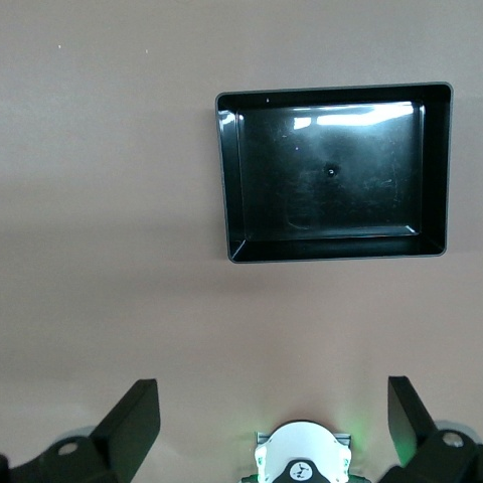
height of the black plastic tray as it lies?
6.3 centimeters.
